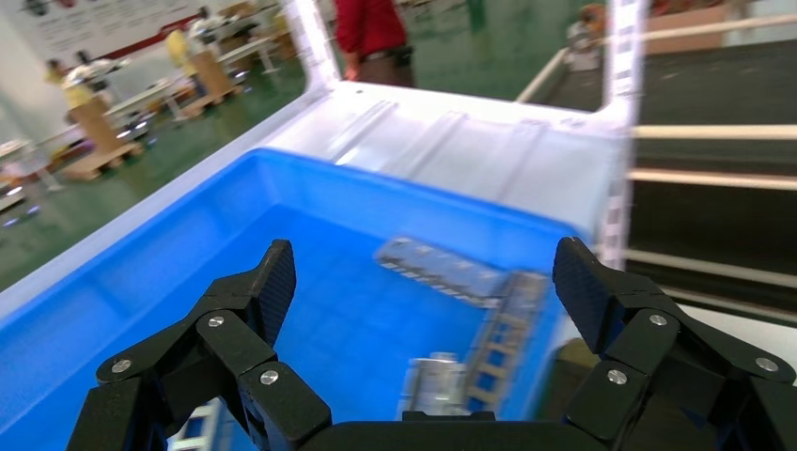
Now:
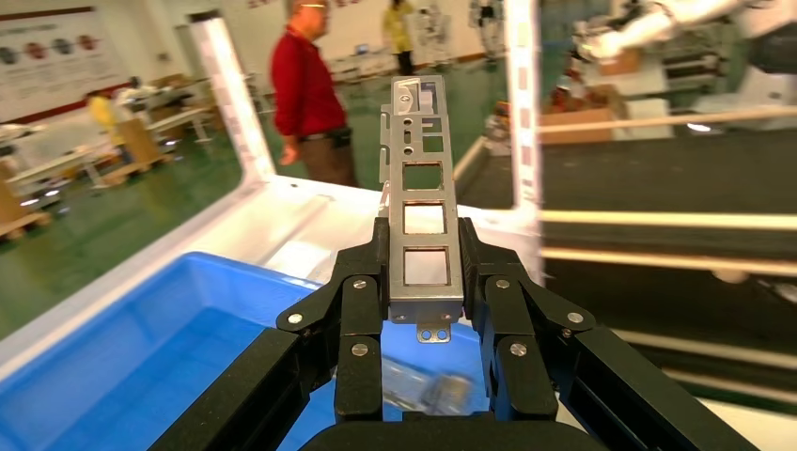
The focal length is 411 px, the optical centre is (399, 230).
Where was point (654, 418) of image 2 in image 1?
on the gripper
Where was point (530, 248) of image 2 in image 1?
[619, 153]
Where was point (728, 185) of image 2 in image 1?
out of view
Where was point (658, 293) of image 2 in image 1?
[762, 225]
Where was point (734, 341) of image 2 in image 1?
out of view
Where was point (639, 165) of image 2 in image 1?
[759, 73]
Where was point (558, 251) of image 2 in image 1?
[646, 170]
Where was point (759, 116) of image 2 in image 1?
out of view
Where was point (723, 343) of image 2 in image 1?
out of view
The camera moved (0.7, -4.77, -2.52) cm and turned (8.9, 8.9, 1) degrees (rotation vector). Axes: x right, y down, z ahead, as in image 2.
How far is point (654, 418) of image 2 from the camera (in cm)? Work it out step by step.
Same point in image 1: it moves with the camera, so can't triangulate
Depth by eye ≈ 8.0 cm
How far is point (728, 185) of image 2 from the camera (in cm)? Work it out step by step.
Same point in image 1: out of view, so can't triangulate
Depth by eye ≈ 111.4 cm
